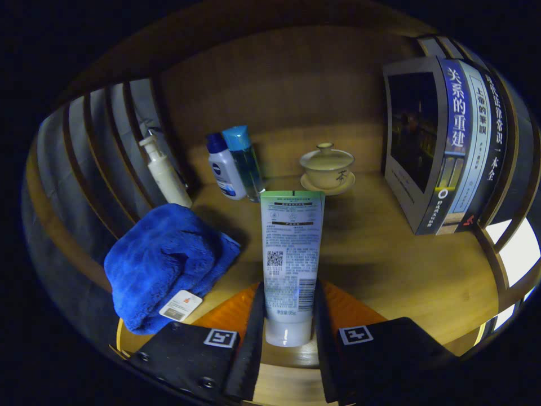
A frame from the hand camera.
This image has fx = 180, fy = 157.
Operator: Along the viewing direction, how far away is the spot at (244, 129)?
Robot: 250mm
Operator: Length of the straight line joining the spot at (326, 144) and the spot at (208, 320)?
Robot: 297mm
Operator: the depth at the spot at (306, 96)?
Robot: 272mm
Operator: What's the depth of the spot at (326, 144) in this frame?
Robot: 274mm
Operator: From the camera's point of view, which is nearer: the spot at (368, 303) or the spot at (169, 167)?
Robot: the spot at (368, 303)
